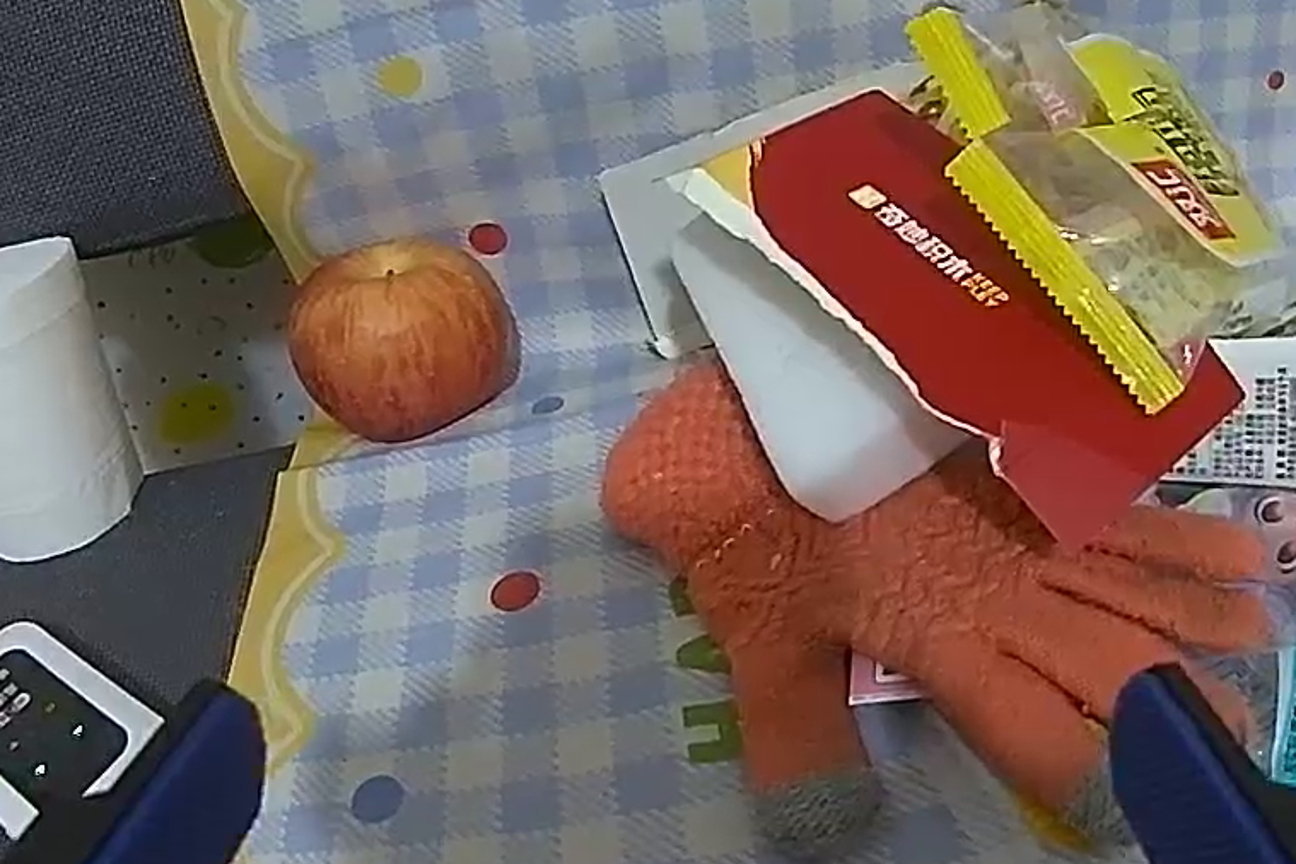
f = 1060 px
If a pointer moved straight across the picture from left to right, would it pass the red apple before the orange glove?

Yes.

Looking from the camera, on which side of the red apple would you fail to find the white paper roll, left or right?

Right.

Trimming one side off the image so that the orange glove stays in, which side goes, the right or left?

Left.

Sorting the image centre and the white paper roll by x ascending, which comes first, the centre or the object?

The object.

